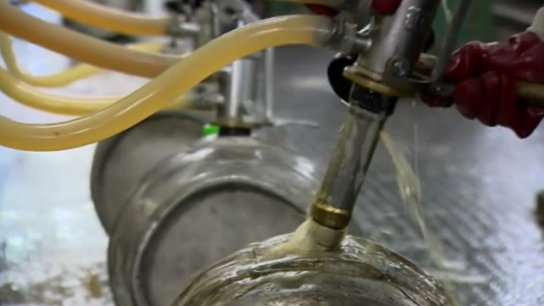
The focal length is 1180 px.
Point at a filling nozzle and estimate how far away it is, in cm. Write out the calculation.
Location: (352, 157)
Edge pixels: (326, 227), (375, 92)
Size in the image = sqrt((375 - 326)^2 + (227 - 92)^2) = 144 px
True size ≈ 17.3 cm
Distance = focal length * true size / size in the image = 1180 * 17.3 / 144 = 141.8 cm
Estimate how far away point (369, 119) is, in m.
1.407
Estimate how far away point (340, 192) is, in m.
1.433
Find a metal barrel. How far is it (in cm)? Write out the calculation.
Location: (136, 159)
Edge pixels: (93, 199), (186, 113)
Size in the image = sqrt((186 - 93)^2 + (199 - 113)^2) = 127 px
True size ≈ 23.9 cm
Distance = focal length * true size / size in the image = 1180 * 23.9 / 127 = 222.1 cm
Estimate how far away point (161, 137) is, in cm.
222.8
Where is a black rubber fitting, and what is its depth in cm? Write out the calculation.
Location: (234, 131)
Edge pixels: (219, 131), (251, 132)
Size in the image = sqrt((251 - 219)^2 + (132 - 131)^2) = 32 px
True size ≈ 5.7 cm
Distance = focal length * true size / size in the image = 1180 * 5.7 / 32 = 210.2 cm
